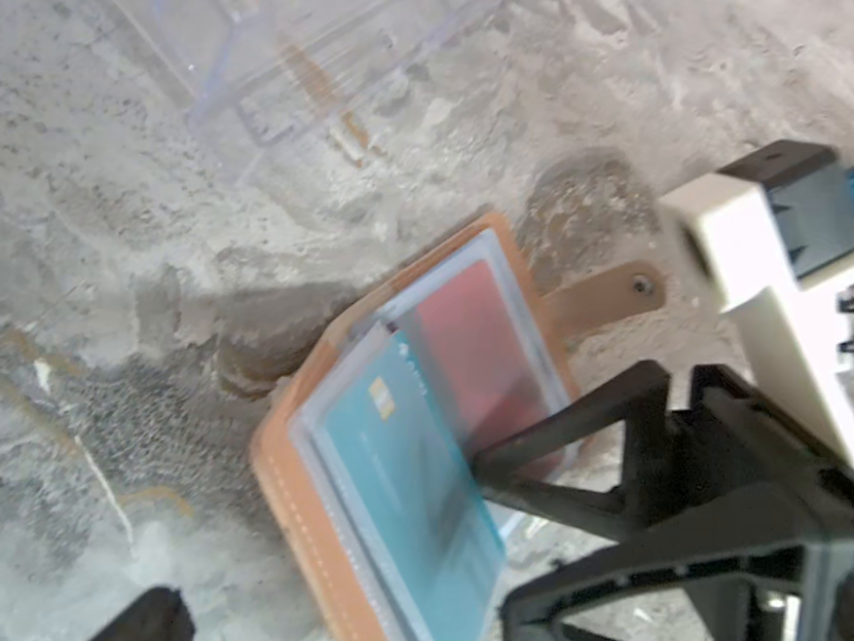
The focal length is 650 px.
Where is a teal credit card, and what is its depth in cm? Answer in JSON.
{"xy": [390, 455], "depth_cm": 19.5}
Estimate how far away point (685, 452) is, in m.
0.227
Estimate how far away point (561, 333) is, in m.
0.280
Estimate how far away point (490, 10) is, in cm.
28.0
